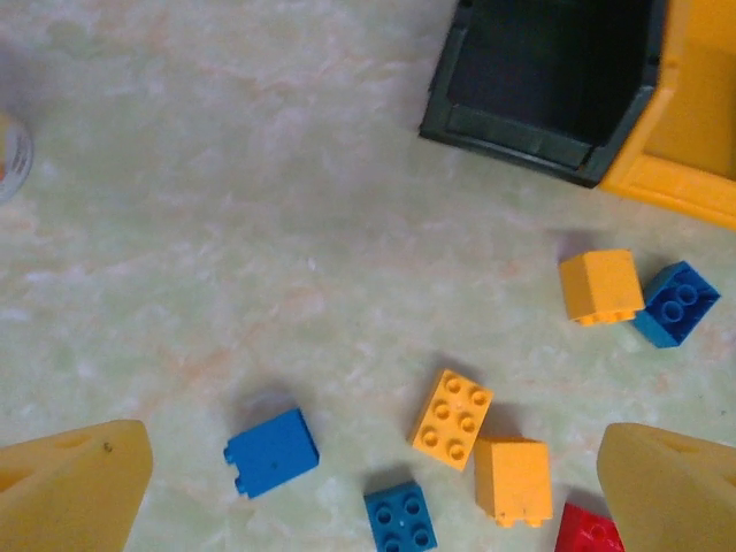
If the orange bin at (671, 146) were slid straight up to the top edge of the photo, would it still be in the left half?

No.

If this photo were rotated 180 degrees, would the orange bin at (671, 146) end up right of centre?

No.

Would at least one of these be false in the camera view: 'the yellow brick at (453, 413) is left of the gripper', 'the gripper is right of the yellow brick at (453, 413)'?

Yes.

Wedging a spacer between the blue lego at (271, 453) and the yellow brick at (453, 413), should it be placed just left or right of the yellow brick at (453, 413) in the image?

Left.

